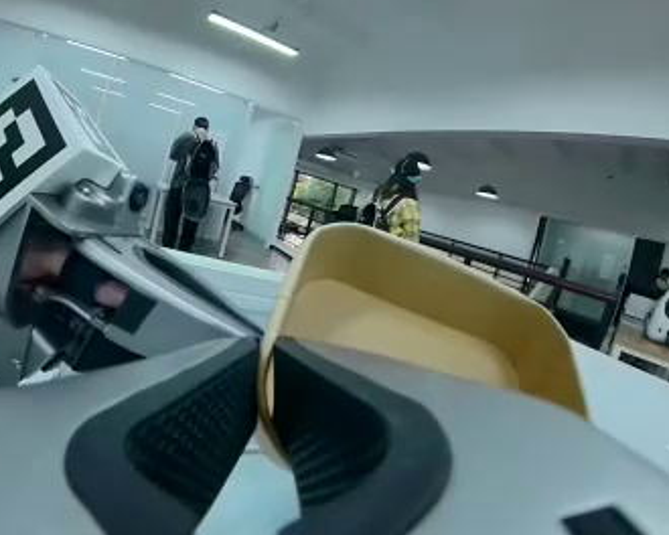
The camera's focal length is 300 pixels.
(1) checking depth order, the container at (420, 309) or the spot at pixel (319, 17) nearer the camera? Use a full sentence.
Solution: For the container at (420, 309) versus the spot at pixel (319, 17), closer to the camera is the container at (420, 309).
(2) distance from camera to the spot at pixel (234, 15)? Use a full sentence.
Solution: Measured from the camera, the spot at pixel (234, 15) is 322 cm away.
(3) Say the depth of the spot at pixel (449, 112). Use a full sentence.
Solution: The spot at pixel (449, 112) has a depth from the camera of 303 cm.
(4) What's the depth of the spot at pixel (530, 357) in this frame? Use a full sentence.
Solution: The distance between the camera and the spot at pixel (530, 357) comes out to 20 cm.
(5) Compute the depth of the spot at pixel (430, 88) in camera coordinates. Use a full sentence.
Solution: From the viewpoint of this photo, the spot at pixel (430, 88) is 315 cm away.
